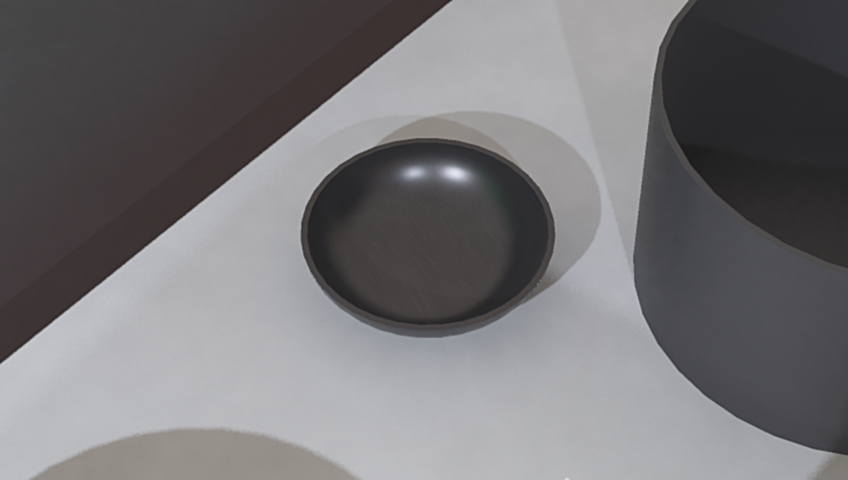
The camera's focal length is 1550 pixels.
Less than 50cm from the camera: is that where the bowl at pixel (427, 237) is? True or false?
=> False.
Please give distance of the bowl at pixel (427, 237) from pixel (739, 85). (in cm) Just the number.
=> 16.5
Could you estimate how far pixel (96, 319) is from the camera? (in cm) Just the number.
=> 69.9
If I'm looking through this camera, how far away is pixel (660, 303)? (in cm) Just the number.
=> 67.1
depth from camera for pixel (739, 85)
(in cm) Just the number.
=> 73.6
Let me know the depth of pixel (777, 419). (in cm) Just the number.
=> 64.8
What distance is there between pixel (712, 38) and pixel (660, 303)? (in cm) Just the number.
=> 12.4
